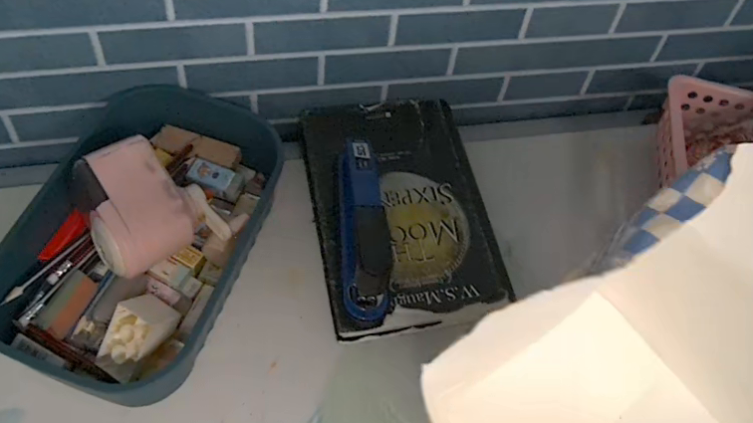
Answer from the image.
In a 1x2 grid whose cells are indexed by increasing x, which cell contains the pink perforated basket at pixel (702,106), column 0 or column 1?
column 1
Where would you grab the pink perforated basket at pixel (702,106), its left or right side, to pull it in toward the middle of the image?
left
